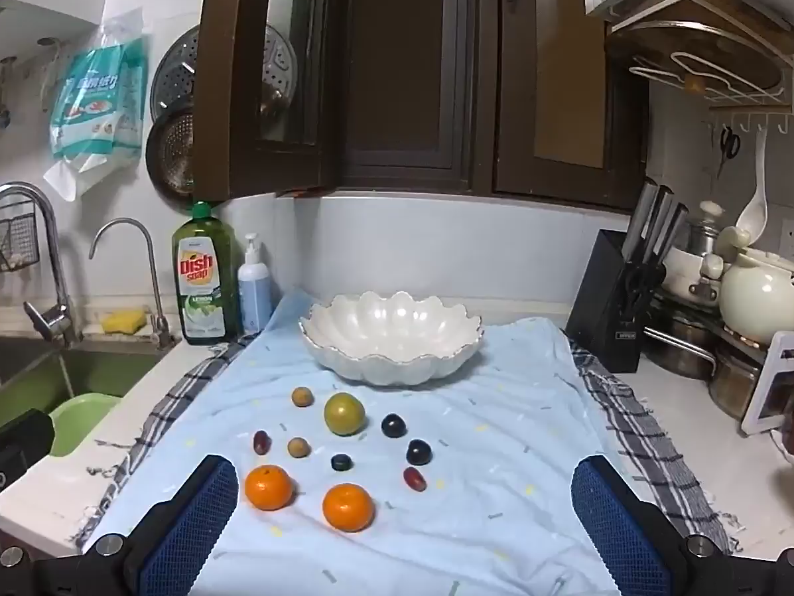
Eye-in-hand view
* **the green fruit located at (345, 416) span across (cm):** 4.6
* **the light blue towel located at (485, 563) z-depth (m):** 0.292
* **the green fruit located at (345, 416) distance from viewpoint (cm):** 45.2
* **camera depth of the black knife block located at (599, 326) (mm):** 640
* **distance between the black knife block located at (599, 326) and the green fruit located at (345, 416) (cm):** 45.2
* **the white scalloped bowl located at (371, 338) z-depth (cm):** 70.7
